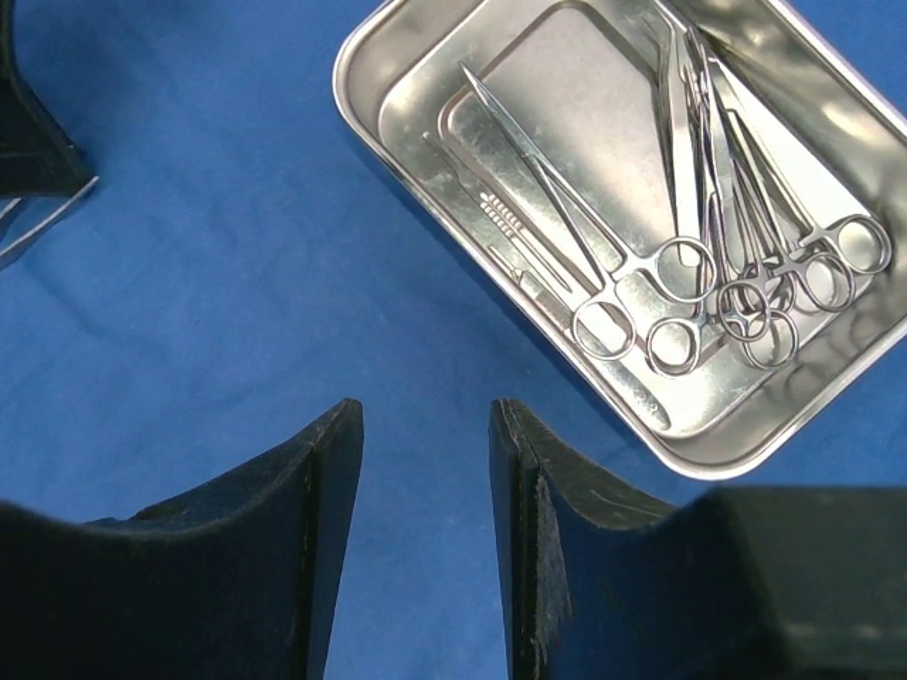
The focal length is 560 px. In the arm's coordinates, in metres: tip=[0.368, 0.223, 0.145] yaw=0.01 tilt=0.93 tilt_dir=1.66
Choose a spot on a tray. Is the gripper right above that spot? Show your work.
Tray: pixel (569, 64)
Where the gripper would land: (457, 391)
Error right in the image ≈ 0.055 m
Error up in the image ≈ 0.156 m
Image right, in the arm's axes = (cos(yaw), sin(yaw)) = (cos(0.01), sin(0.01)) = (1.000, 0.010)
Image up, in the arm's axes = (-sin(yaw), cos(yaw)) = (-0.010, 1.000)
Move = error right · image right + error up · image up = 0.055 · (1.000, 0.010) + 0.156 · (-0.010, 1.000) = (0.053, 0.157) m
New position = tip + move = (0.368, 0.223) + (0.053, 0.157) = (0.421, 0.380) m
Length of the move = √(0.053² + 0.157²) = 0.166 m
Lined up (within 0.02 m)? 0.166 ≥ 0.02, so no
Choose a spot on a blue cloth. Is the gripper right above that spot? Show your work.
Blue cloth: pixel (247, 276)
Where the gripper would land: (457, 391)
Error right in the image ≈ -0.103 m
Error up in the image ≈ 0.057 m
Image right, in the arm's axes = (cos(yaw), sin(yaw)) = (cos(0.01), sin(0.01)) = (1.000, 0.010)
Image up, in the arm's axes = (-sin(yaw), cos(yaw)) = (-0.010, 1.000)
Move = error right · image right + error up · image up = -0.103 · (1.000, 0.010) + 0.057 · (-0.010, 1.000) = (-0.104, 0.056) m
New position = tip + move = (0.368, 0.223) + (-0.104, 0.056) = (0.264, 0.279) m
Length of the move = √((-0.104)² + 0.056²) = 0.118 m
Lined up (within 0.02 m)? 0.118 ≥ 0.02, so no
